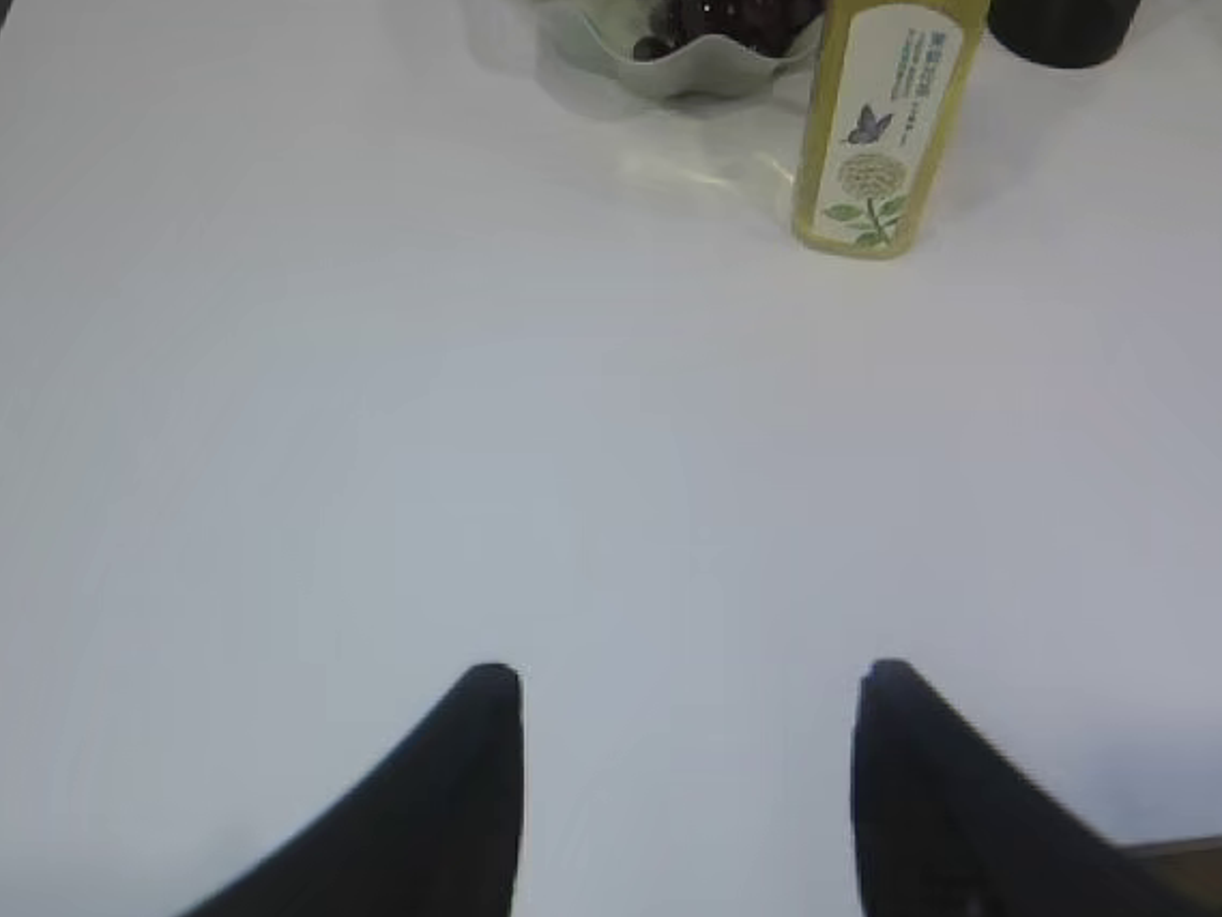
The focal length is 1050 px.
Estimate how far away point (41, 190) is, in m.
0.47
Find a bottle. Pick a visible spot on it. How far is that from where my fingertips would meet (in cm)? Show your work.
Where the fingertips would meet: at (689, 734), depth: about 12.0 cm
Bottle: at (900, 39), depth: about 37.4 cm
Ahead = object depth - fingertip depth = 37.4 - 12.0 = 25.4 cm
Right of the fingertips: about 7.9 cm
Down from the fingertips: about -17.9 cm
Distance = sqrt(ahead^2 + right^2 + down^2) = sqrt(25.4^2 + 7.9^2 + (-17.9)^2) = 32.1 cm
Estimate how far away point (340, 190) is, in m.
0.48
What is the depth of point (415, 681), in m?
0.35
